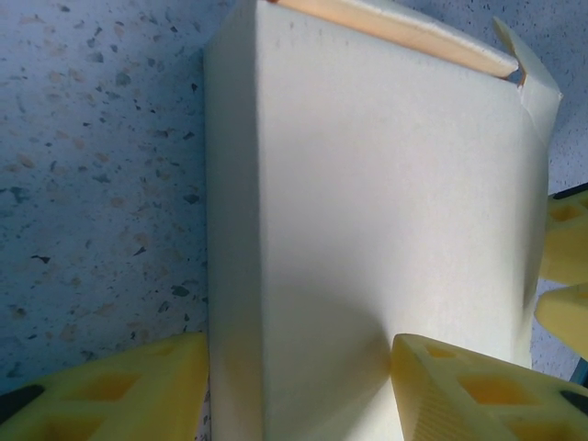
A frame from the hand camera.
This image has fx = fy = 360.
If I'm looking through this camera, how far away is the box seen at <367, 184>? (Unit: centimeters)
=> It's about 9 cm away.
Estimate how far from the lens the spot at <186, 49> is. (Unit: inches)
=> I'd say 4 in.
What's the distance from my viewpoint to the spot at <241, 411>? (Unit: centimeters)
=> I'd estimate 8 cm.
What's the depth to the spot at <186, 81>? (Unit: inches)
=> About 4 in from the camera.
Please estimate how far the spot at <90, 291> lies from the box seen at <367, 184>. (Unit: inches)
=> Around 3 in.
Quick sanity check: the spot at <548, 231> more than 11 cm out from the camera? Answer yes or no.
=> Yes.
